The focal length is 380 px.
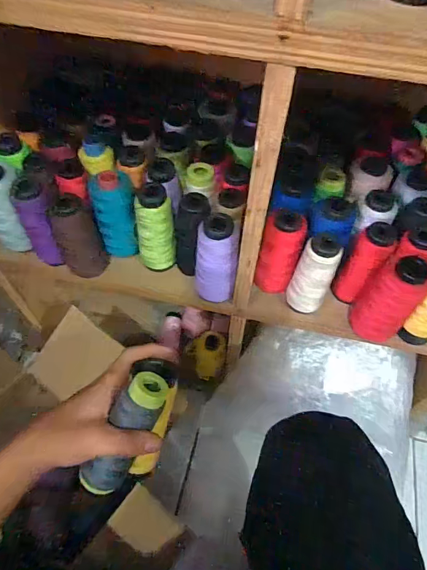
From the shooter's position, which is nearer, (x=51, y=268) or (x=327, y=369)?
(x=327, y=369)

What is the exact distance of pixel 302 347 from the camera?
547 millimetres

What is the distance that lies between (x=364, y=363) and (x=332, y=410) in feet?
0.26

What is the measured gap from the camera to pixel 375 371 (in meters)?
0.53

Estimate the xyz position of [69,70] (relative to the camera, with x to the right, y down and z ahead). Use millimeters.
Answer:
(-175, -259, 457)

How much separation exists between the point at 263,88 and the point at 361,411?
0.44 m

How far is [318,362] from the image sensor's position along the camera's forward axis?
538 mm

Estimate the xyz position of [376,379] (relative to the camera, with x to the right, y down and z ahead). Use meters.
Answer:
(0.229, 0.133, 0.529)

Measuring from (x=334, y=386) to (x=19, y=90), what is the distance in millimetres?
553

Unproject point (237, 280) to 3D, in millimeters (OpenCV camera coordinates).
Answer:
(27, -5, 420)

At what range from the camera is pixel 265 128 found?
10.41 inches

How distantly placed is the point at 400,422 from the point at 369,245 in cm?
28.4

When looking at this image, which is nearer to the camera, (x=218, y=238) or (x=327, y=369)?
(x=218, y=238)

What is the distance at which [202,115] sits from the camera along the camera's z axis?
46.4 cm

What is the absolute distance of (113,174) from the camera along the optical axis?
0.45 metres

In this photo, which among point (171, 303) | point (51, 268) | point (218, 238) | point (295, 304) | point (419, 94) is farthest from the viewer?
point (171, 303)

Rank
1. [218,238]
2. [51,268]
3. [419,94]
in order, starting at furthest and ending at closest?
1. [51,268]
2. [419,94]
3. [218,238]

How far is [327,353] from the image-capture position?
21.16 inches

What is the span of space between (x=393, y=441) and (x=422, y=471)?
263 mm

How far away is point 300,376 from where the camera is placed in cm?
54.1

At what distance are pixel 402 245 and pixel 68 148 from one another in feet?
1.35

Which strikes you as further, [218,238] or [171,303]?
[171,303]

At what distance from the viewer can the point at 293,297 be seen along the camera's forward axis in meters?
0.45
